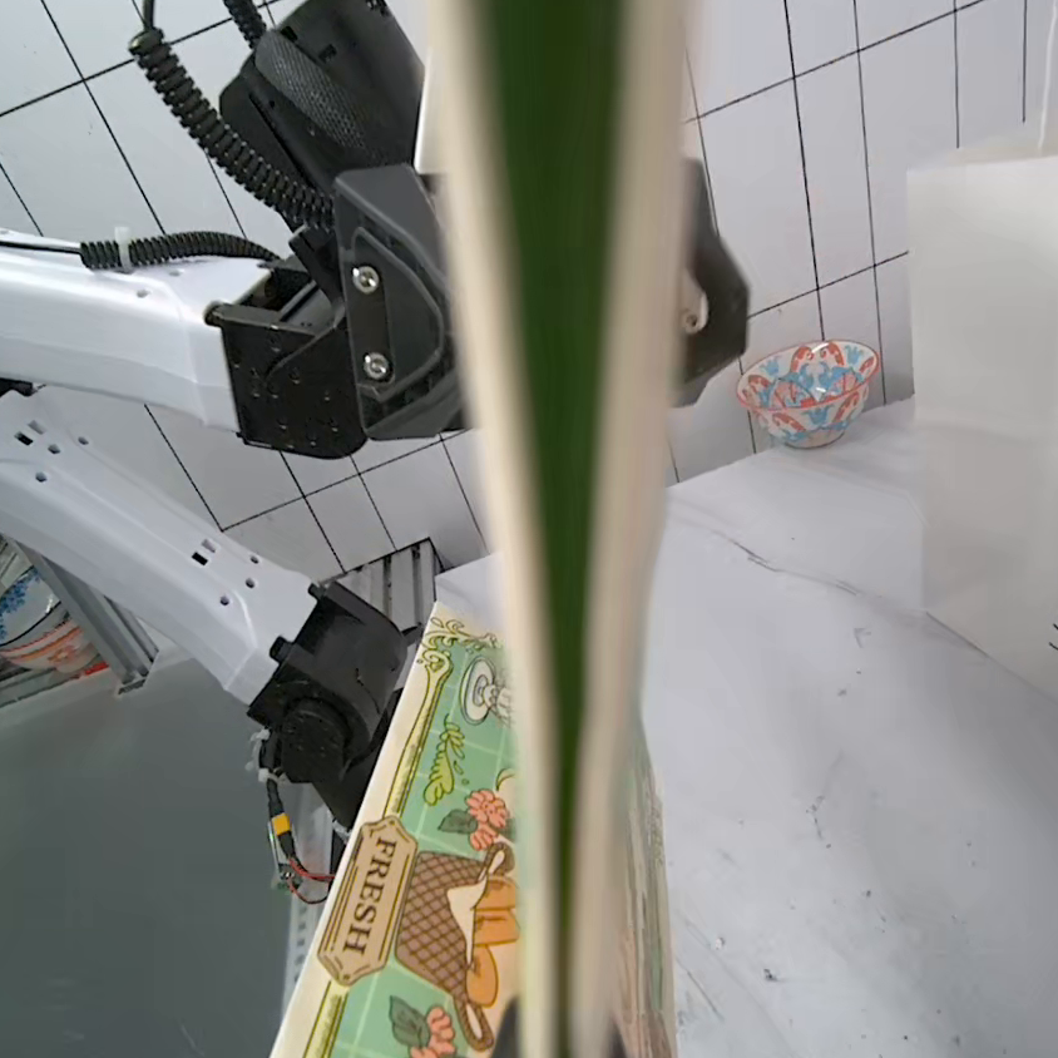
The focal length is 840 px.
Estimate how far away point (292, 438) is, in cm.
37.5
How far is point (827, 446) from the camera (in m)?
0.733
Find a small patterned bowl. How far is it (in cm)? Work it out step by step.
Position in the image: (806, 387)
Edges: (773, 353), (854, 418)
Size in pixels = sqrt((854 - 773)^2 + (418 - 353)^2) = 104 px
Real size: about 9.6 cm
Depth = focal length * real size / size in pixels = 840 * 9.6 / 104 = 77.5 cm
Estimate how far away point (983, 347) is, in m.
0.419
